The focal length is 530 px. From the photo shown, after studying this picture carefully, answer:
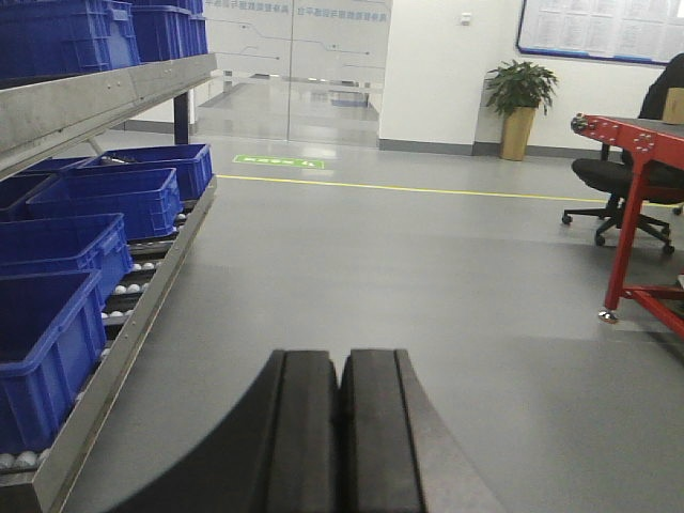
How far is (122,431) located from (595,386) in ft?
4.831

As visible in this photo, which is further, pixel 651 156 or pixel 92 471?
pixel 651 156

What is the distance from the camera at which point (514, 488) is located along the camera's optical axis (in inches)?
52.00

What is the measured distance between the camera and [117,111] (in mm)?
1064

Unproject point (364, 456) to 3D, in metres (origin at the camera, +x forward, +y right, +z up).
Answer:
(0.084, 0.005, -0.036)

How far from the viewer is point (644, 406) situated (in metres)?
1.670

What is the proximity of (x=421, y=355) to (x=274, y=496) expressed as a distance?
1.834m

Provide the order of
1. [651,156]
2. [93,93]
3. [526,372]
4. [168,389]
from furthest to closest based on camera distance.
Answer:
[651,156], [526,372], [168,389], [93,93]

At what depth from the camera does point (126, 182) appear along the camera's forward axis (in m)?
1.946

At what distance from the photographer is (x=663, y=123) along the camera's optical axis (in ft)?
7.683

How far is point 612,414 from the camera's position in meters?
1.623

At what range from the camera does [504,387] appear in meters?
1.707

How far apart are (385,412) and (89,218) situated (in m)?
1.545

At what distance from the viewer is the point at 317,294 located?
2207 mm

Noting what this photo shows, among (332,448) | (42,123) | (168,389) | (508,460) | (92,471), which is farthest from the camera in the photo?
(168,389)

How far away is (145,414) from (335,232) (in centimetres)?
164.3

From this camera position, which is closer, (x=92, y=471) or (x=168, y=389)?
(x=92, y=471)

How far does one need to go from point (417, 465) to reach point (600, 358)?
2.101m

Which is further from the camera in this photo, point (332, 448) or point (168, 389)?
point (168, 389)

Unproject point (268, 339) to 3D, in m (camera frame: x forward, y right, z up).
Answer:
(1.858, -0.235, -0.379)

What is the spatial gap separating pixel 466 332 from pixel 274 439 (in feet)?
6.616

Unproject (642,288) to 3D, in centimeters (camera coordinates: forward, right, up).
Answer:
(218.8, 127.4, -22.9)

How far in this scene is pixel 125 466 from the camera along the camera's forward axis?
128.4cm
